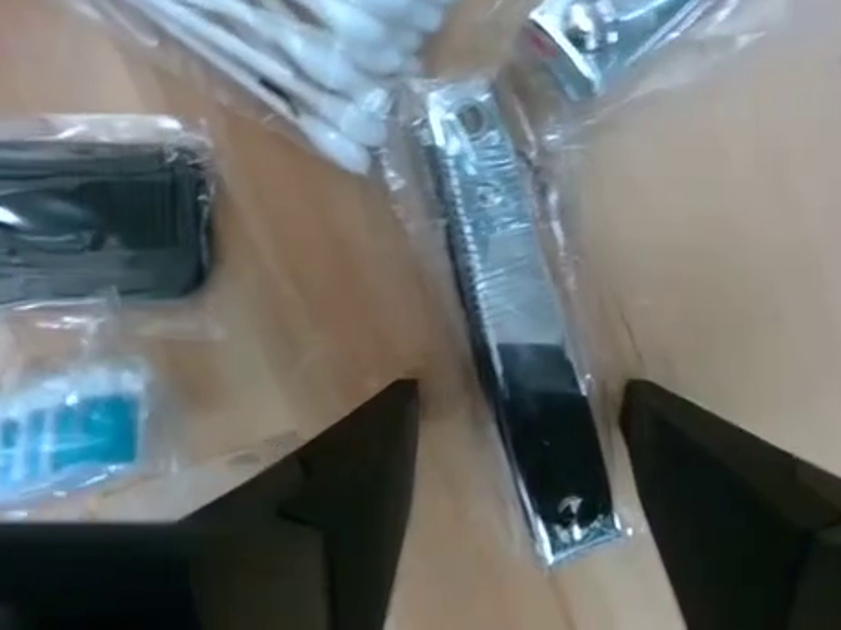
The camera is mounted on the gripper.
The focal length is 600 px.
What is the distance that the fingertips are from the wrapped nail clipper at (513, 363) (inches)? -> 0.6 in
